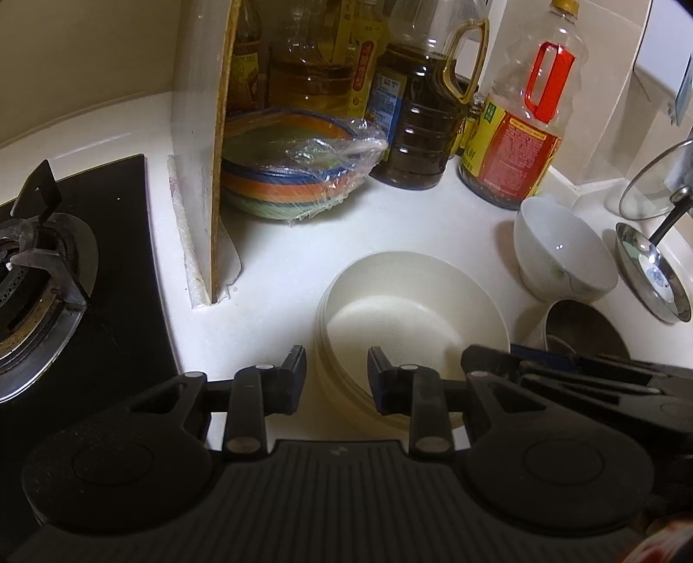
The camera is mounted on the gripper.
From the lens, point <196, 59> is about 16 centimeters away.
The straight-line distance between point <256, 113> and point <196, 59> is 13 centimeters.
The camera is separated from point <160, 183> by 30 centimeters.
The camera is separated from point <313, 255> by 27 centimeters.
When point <388, 200> and point <241, 392> are compared by distance to the camera, the closer is point <241, 392>.
The z-distance from the camera to point <256, 113> is 29 centimeters.
Point <599, 403> is at a depth of 7 centimeters.
